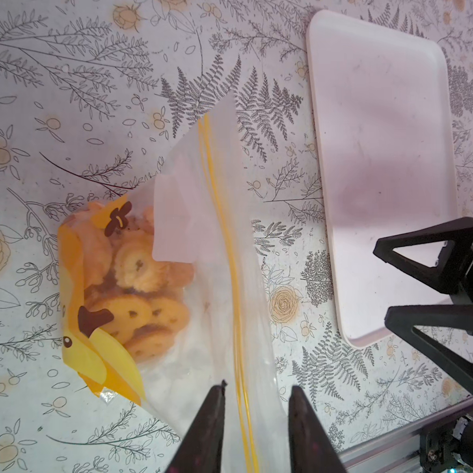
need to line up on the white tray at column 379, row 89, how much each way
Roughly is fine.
You'd go 17 centimetres to the right and 10 centimetres up.
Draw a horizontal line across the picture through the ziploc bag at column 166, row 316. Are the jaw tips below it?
Yes.
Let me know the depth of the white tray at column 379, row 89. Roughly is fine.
Depth: 36 centimetres.
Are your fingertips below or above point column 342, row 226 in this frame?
In the frame, the fingertips are below point column 342, row 226.
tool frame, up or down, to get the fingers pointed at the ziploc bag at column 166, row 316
In the tool frame, pointing straight at the ziploc bag at column 166, row 316 requires the gripper to move down.
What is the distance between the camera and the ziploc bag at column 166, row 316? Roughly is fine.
Roughly 19 centimetres from the viewpoint.
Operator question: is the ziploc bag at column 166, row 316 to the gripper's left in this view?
yes
